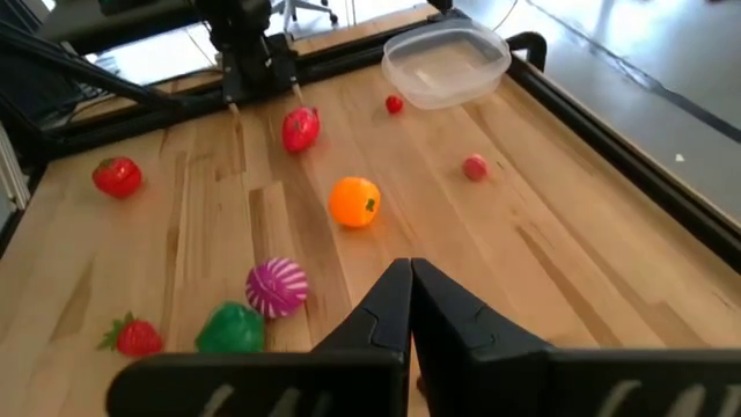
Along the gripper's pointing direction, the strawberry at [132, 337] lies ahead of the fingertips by 7.0in.
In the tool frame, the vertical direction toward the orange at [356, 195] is down.
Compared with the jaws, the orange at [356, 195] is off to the left.
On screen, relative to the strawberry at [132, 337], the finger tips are higher.
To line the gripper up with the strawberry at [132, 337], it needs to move 9.1in left.
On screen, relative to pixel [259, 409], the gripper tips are higher.
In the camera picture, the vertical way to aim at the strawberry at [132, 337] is down.
